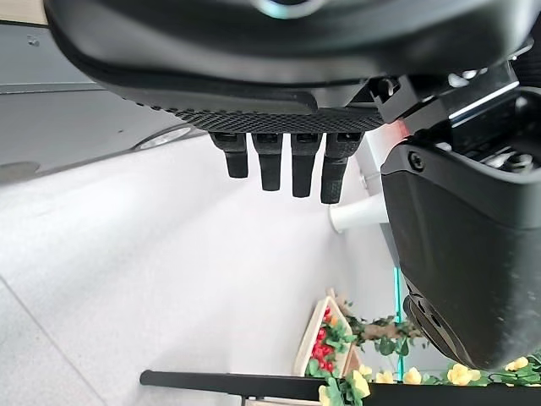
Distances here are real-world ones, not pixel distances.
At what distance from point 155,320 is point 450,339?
0.741 metres

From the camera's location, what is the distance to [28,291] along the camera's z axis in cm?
47.7

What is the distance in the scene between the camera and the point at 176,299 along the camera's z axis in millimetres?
732

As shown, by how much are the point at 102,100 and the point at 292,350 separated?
3.686 ft

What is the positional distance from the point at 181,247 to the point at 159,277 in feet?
0.375

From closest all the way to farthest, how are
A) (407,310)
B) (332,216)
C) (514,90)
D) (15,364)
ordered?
(514,90) < (407,310) < (15,364) < (332,216)

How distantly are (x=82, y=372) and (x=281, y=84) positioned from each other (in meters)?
0.695

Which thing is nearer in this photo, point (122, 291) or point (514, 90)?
point (514, 90)

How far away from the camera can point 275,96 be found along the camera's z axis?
55 mm

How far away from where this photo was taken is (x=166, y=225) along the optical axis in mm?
770

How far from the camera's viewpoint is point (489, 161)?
53 millimetres

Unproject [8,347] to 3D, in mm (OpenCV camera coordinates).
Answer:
(-473, 233, 433)

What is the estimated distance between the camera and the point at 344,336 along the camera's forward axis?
1.379 m

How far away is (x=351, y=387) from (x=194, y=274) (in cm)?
57.2

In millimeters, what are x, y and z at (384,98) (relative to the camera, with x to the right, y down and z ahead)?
(24, -27, 62)

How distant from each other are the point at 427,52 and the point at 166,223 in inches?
32.39

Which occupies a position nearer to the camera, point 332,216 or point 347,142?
point 347,142

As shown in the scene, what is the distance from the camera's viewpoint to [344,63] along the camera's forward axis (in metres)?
0.047

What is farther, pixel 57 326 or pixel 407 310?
pixel 57 326

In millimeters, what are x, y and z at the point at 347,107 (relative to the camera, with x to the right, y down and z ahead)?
(18, -29, 73)

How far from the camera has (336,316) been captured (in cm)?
142.5

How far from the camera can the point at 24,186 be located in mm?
519

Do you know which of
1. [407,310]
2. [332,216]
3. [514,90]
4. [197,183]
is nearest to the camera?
[514,90]
